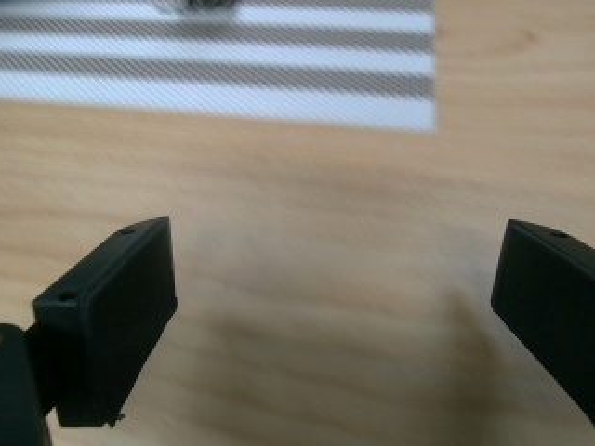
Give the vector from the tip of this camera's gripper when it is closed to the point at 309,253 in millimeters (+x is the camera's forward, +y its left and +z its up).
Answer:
(9, 4, -3)

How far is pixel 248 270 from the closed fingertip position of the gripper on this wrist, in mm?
25

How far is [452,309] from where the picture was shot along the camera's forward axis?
0.112 meters

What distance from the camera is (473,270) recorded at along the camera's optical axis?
0.380 ft

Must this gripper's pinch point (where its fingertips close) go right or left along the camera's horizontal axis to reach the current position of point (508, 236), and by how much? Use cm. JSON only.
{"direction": "right", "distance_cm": 3.8}

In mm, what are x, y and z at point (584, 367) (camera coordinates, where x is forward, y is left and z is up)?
(70, -50, -25)

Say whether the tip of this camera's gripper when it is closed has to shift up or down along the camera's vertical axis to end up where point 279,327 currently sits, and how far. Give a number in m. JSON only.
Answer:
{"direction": "down", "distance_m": 0.023}

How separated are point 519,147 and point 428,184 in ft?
0.110

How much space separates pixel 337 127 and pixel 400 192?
0.032 meters

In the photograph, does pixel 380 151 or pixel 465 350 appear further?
pixel 380 151

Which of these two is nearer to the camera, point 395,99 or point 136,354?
point 136,354

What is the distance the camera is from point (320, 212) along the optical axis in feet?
0.415

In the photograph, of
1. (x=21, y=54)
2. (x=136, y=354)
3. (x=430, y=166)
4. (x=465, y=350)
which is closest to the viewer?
(x=136, y=354)

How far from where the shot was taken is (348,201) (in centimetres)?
12.7

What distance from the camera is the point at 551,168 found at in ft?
0.420

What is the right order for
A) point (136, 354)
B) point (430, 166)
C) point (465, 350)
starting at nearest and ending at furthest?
point (136, 354), point (465, 350), point (430, 166)

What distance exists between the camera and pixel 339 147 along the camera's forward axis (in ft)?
0.447

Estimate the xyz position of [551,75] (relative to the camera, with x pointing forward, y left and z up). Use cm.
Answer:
(14.4, -9.0, 5.3)

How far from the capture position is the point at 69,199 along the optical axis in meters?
0.135

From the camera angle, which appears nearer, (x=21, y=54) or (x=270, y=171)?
(x=270, y=171)

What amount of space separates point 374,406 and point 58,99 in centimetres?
15.6

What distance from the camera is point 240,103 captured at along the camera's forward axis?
0.484 feet

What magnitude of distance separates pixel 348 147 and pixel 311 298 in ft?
0.173

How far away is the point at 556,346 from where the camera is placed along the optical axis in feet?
0.249

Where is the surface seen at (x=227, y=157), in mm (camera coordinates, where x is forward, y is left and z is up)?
(138, 24, 23)

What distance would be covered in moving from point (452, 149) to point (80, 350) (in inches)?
4.68

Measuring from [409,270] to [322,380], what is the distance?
3.9cm
